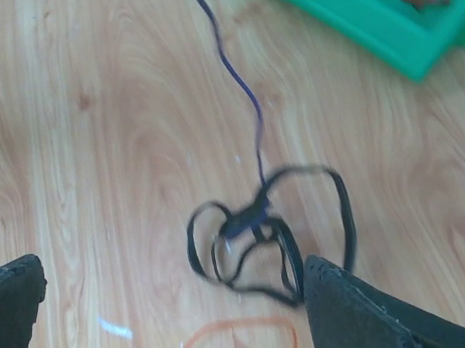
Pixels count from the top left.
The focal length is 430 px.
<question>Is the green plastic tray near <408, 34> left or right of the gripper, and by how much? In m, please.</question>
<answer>0.150 m to the right</answer>
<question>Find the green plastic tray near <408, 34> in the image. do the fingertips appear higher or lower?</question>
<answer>lower</answer>
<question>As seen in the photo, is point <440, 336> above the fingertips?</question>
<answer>no</answer>
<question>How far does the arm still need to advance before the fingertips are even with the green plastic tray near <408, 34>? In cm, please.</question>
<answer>19.0 cm</answer>
